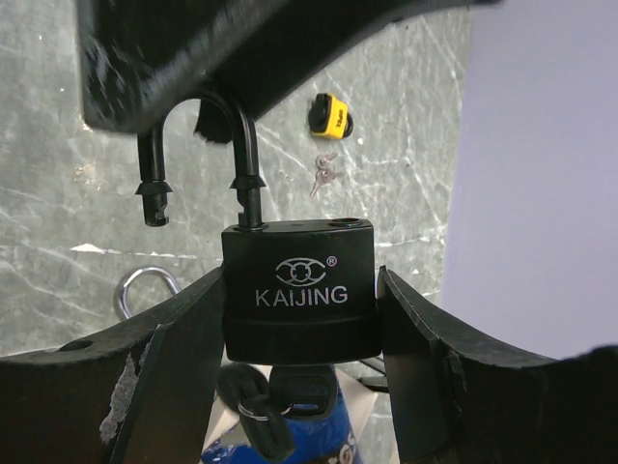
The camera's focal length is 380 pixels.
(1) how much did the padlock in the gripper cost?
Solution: i can't tell what it cost from the photo.
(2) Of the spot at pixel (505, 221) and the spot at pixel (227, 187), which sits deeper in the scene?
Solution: the spot at pixel (505, 221)
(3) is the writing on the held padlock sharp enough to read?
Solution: yes, the lettering is in focus and easy to read.
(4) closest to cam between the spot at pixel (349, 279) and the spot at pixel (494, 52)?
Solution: the spot at pixel (349, 279)
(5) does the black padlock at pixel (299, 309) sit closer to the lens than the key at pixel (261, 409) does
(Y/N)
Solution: Y.
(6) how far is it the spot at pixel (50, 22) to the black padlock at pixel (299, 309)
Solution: Estimated: 31.4 centimetres.
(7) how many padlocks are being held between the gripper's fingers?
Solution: there's one padlock held between the fingers.
